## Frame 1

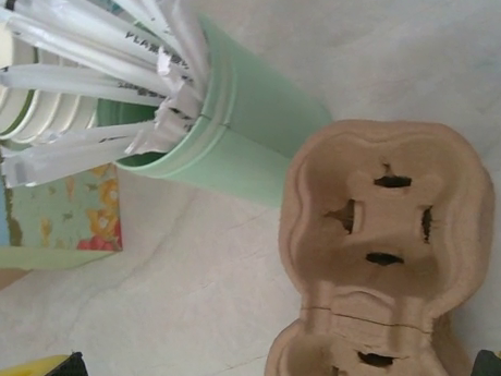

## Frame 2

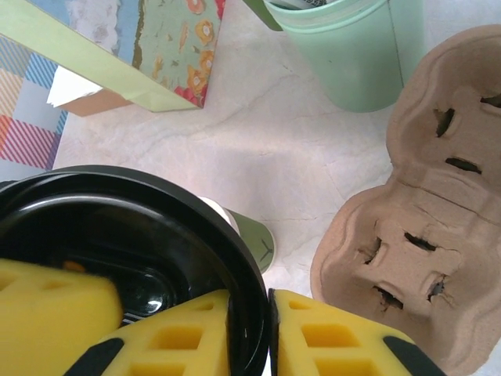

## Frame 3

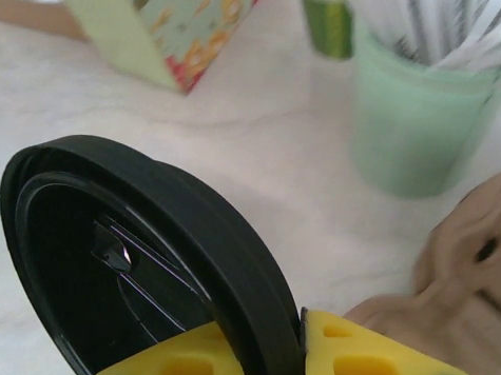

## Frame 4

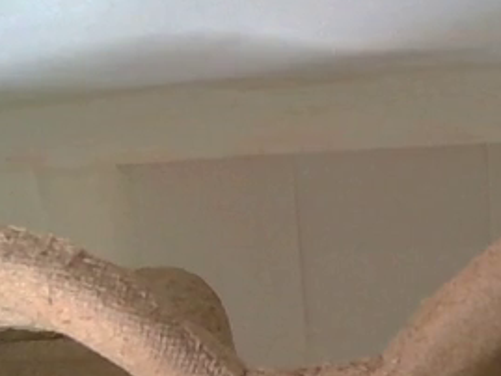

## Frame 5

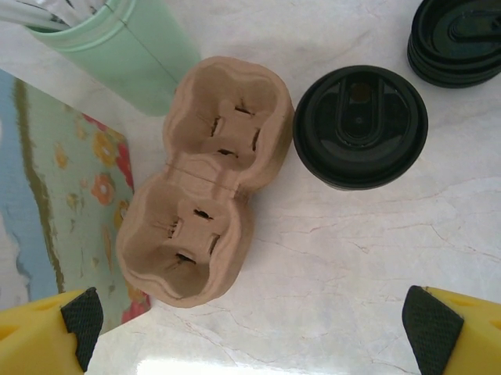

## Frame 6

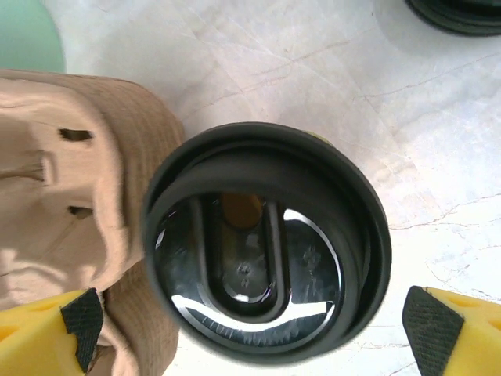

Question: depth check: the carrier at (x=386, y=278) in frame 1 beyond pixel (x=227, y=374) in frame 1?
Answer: nope

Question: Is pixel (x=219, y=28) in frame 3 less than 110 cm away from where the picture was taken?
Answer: yep

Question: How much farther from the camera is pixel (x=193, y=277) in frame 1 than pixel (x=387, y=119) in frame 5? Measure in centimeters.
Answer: 23.1 cm

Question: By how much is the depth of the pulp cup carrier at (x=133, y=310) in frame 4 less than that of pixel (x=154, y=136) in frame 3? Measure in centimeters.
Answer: 35.2 cm

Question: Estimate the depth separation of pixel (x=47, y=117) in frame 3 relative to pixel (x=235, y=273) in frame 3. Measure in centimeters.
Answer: around 40.0 cm

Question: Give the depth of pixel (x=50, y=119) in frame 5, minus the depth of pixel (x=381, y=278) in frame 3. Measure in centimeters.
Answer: -6.2 cm

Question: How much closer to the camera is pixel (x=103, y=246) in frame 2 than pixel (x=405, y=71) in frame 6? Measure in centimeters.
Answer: 7.4 cm

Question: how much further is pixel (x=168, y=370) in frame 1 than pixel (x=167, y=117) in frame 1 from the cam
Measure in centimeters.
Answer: around 21.2 cm

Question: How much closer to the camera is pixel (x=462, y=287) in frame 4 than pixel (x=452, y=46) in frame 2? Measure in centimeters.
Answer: 12.0 cm

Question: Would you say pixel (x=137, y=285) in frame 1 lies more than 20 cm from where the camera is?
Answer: yep

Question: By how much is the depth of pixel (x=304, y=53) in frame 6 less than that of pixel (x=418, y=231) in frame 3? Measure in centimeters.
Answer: 14.9 cm

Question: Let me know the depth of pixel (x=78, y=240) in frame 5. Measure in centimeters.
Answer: around 25.8 cm

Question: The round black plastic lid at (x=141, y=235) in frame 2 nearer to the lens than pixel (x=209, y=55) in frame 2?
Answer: yep

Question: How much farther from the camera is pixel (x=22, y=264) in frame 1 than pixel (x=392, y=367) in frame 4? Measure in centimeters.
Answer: 40.9 cm

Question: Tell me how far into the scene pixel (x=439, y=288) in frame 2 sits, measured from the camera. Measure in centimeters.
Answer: around 21.0 cm

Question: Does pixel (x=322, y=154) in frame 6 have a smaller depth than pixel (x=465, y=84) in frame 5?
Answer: yep

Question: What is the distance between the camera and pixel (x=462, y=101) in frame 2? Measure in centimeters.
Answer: around 21.6 cm

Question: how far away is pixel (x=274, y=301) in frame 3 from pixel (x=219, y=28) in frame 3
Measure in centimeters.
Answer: around 42.3 cm

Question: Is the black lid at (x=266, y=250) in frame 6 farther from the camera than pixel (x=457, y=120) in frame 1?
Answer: nope

